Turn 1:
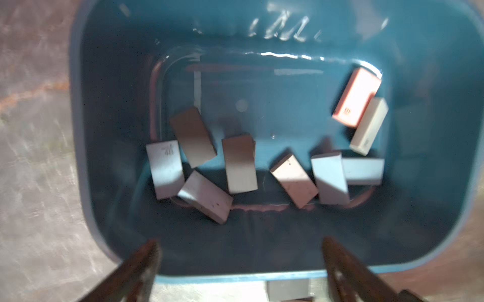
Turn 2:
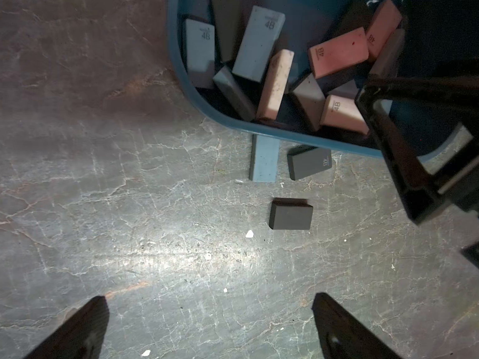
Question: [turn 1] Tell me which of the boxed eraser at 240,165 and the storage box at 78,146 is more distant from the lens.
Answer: boxed eraser

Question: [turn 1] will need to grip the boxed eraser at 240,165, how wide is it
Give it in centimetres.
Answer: 2.4

